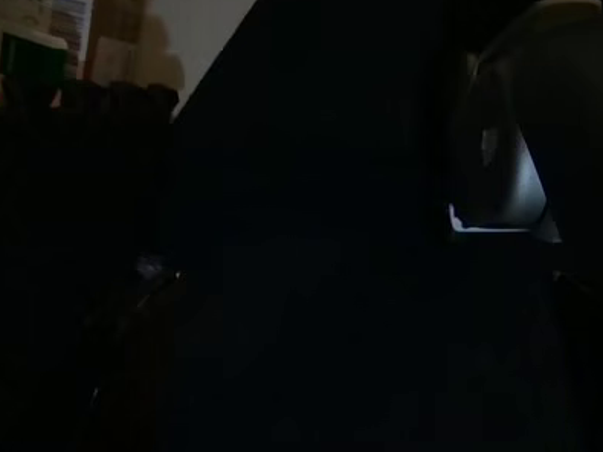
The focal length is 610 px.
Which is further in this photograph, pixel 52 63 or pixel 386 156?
pixel 386 156

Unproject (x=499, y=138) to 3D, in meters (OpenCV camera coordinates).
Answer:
(0.088, -0.039, 0.267)

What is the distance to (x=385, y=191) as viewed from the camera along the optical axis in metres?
0.563

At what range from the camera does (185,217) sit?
1.887 ft

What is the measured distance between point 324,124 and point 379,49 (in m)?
0.081

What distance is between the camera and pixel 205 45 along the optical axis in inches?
20.66

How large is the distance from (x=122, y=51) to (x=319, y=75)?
0.167 meters

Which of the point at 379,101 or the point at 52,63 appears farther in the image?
the point at 379,101

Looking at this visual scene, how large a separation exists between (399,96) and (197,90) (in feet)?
0.587

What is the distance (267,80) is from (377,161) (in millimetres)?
122

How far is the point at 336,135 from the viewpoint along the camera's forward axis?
0.553 meters

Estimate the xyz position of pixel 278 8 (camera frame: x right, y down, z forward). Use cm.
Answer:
(-1.9, -18.7, 52.3)

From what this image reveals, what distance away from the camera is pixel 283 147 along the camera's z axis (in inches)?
21.92

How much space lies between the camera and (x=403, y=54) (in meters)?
0.536

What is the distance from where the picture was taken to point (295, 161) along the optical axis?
0.560 metres

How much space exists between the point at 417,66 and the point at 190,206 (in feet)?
0.799

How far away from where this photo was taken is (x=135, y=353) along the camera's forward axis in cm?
8.6

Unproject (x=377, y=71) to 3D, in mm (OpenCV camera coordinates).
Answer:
(68, -138, 540)

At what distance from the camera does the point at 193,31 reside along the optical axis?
52.0 cm

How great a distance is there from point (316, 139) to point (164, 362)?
1.527 ft
